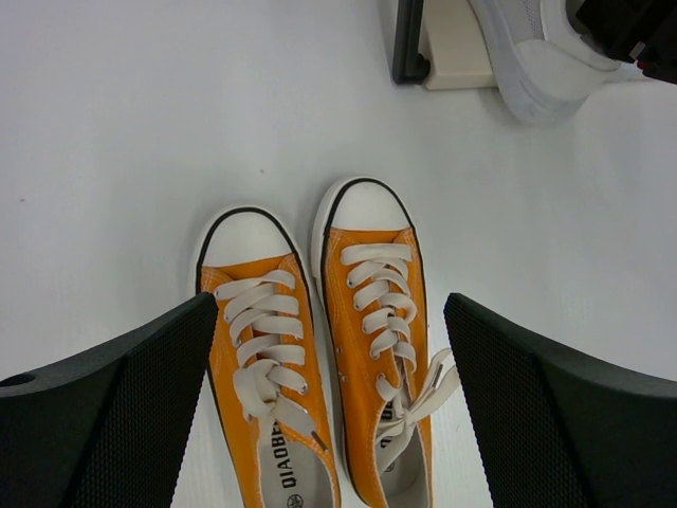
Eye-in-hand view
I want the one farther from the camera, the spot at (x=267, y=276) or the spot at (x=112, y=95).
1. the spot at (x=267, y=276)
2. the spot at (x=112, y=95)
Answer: 2
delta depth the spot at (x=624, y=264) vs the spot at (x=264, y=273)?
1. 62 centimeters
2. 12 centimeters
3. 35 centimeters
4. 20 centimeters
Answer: 2
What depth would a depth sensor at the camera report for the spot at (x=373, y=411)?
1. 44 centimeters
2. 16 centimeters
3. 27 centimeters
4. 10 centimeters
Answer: 3
